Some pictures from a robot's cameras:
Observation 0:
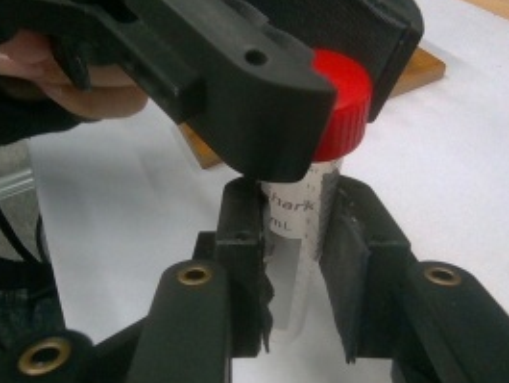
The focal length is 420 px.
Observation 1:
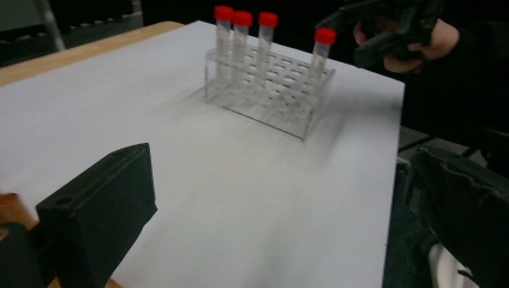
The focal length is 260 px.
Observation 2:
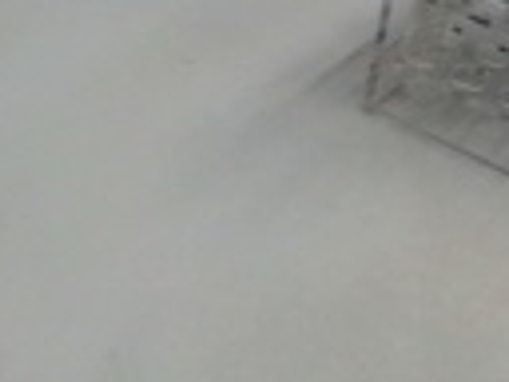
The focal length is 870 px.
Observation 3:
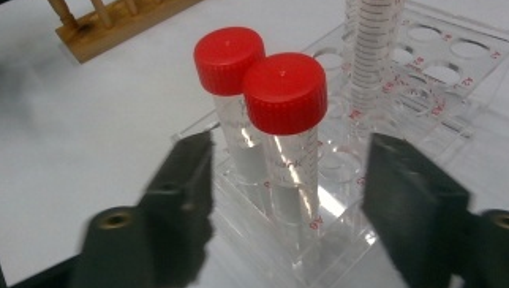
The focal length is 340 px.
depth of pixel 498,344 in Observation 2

30.8cm

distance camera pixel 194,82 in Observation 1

42.1cm

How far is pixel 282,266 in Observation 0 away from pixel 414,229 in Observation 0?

20.3cm

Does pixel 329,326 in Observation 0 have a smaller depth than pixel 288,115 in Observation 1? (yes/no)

Yes

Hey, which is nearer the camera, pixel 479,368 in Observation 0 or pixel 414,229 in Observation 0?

Pixel 479,368 in Observation 0

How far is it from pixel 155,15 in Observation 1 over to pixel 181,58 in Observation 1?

116.0cm

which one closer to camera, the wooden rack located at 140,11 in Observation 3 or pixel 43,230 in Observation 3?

Pixel 43,230 in Observation 3

